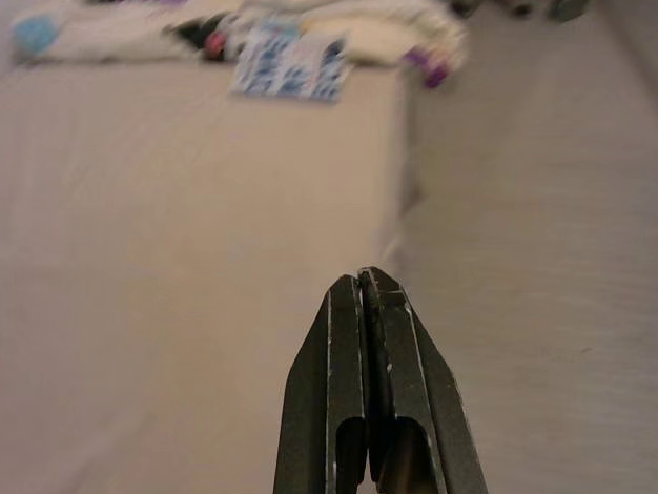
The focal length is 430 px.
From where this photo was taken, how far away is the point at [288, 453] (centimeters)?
Close to 6.6 centimeters.
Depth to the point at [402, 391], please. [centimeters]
Approximately 7.1 centimeters.
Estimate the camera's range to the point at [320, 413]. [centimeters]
6.9 centimeters.
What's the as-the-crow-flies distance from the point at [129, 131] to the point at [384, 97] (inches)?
Roughly 18.8 inches.
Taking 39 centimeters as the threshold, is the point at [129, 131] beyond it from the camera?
yes
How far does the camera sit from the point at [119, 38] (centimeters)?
Somewhere near 94.0 centimeters.
